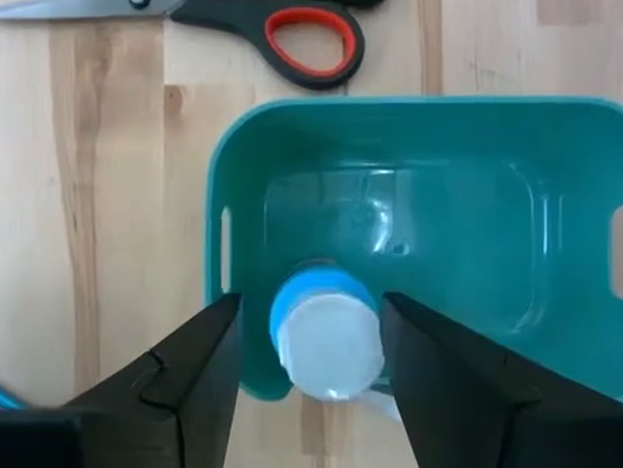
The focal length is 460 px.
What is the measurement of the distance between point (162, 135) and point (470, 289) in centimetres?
16.0

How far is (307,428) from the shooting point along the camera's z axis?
8.53 inches

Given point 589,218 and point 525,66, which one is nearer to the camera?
point 589,218

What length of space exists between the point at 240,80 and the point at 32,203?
117 mm

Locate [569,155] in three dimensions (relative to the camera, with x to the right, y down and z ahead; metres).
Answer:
(0.102, -0.031, 0.192)

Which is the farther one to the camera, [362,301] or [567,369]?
[567,369]

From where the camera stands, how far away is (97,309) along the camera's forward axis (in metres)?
0.213

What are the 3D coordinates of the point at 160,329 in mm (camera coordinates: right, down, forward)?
(-72, 45, 214)

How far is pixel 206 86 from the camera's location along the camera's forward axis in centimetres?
21.5

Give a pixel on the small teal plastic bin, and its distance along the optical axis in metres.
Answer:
[437,106], 0.163 metres

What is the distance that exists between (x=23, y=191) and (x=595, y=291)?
25.4 centimetres

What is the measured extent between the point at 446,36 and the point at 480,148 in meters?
0.058

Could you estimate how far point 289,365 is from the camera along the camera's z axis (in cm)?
11.4

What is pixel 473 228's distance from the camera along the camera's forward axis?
8.53 inches

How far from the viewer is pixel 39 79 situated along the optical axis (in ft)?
0.696

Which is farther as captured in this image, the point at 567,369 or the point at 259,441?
the point at 259,441

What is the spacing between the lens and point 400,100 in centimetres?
15.8

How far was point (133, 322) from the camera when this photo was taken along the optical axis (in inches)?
8.40

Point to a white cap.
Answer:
[326,347]
